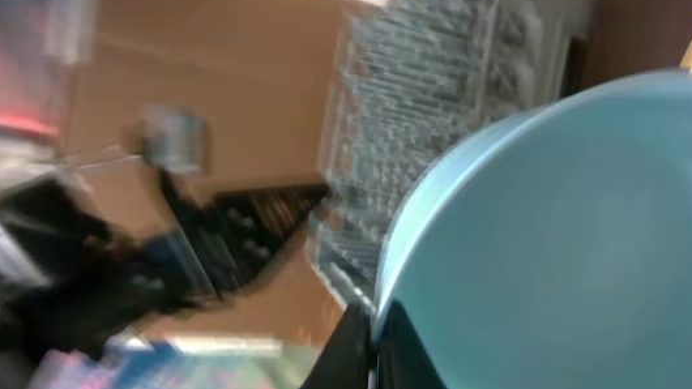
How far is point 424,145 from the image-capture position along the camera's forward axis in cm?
58.3

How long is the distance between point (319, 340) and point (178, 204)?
799mm

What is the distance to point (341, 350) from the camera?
0.076m

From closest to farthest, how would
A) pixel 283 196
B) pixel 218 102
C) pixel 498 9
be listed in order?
1. pixel 283 196
2. pixel 498 9
3. pixel 218 102

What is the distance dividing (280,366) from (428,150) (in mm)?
671

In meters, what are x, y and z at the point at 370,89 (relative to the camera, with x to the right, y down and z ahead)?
(0.045, -0.192, 0.766)

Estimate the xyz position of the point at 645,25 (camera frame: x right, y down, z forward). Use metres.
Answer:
(0.215, -0.121, 0.287)

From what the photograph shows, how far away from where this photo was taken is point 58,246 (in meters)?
0.270

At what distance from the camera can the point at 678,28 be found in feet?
0.862

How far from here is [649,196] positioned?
12.5cm

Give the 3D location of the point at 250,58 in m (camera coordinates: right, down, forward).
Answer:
(-0.205, -0.294, 0.913)

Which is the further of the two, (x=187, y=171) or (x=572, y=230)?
(x=187, y=171)

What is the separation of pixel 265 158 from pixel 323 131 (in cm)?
14.1

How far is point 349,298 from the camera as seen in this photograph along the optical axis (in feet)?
1.925

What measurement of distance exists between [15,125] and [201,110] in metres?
0.341

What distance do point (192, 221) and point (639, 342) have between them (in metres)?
0.244

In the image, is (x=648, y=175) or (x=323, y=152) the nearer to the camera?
(x=648, y=175)

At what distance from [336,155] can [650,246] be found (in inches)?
26.30

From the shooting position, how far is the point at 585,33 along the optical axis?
32.6cm

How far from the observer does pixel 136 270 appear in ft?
0.962

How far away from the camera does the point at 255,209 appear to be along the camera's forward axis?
0.924 ft

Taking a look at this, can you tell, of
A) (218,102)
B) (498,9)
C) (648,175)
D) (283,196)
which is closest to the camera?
(648,175)

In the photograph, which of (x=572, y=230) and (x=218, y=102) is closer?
(x=572, y=230)
